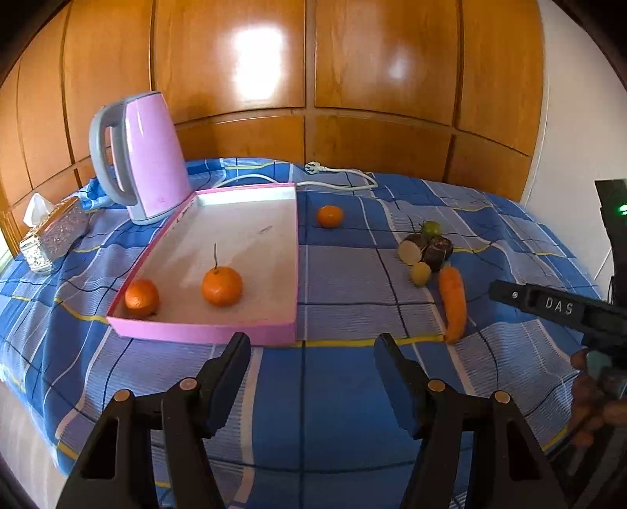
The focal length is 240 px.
Question: Determine the distance from point (354,347) to point (333,462). Use cm.
Answer: 9.7 centimetres

Question: Find the distance between point (416,452) and the camera. Use cm.
Answer: 12.4 centimetres

Question: Estimate how far from the lens point (377,125) is. Use cm.
Answer: 48.2 centimetres

Question: Is point (354,347) more than 30 centimetres from where the picture was taken?
Answer: No

Question: For point (271,118) and point (234,308), whose distance to the camera is larger?
Answer: Point (271,118)

Question: need distance point (416,452) to point (234,308)
Use cm.
Answer: 19.9 centimetres

Question: i need the depth for point (389,87)
Use cm.
Answer: 41.5 centimetres

